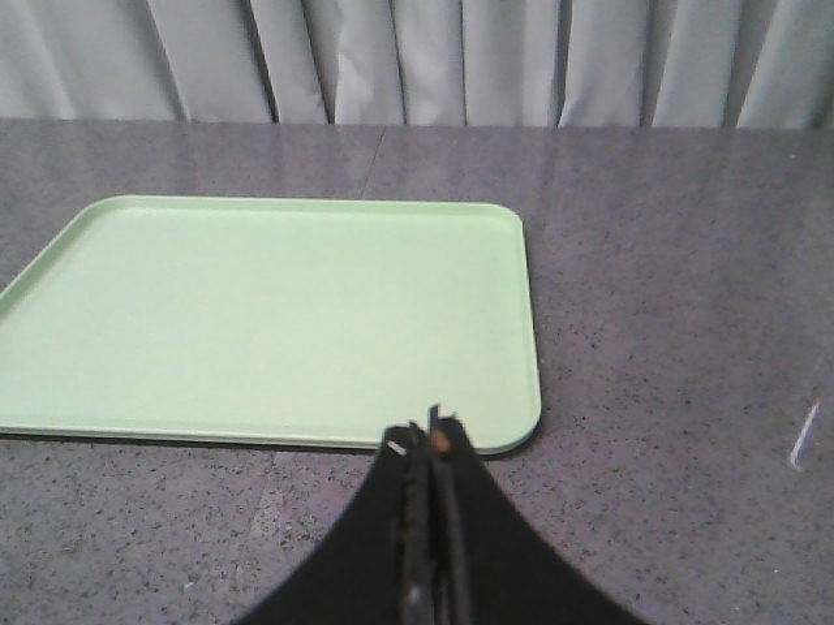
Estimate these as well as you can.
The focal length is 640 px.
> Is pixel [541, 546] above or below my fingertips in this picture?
below
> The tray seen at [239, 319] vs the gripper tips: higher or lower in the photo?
higher
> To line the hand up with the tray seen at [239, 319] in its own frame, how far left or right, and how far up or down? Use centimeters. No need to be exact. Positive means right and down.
(-13, 10)
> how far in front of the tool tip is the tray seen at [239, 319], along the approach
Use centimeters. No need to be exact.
31
